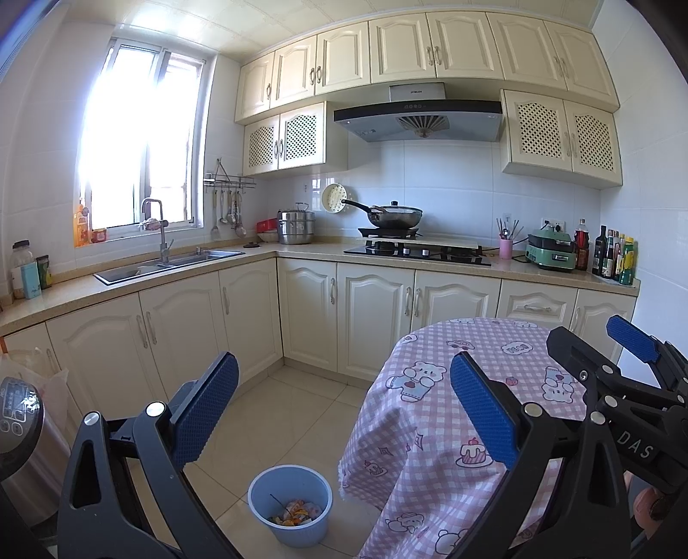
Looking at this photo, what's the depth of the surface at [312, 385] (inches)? The surface at [312, 385] sits about 59.4 inches away.
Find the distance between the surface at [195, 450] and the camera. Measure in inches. Its depth is about 2.8 inches.
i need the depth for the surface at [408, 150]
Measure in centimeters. That's 159.7 centimeters.
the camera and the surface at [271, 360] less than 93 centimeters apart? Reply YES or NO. NO
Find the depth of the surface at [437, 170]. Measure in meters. I'd estimate 1.541 meters.
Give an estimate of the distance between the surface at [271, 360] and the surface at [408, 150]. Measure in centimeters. Roughly 163.4 centimeters in a straight line.
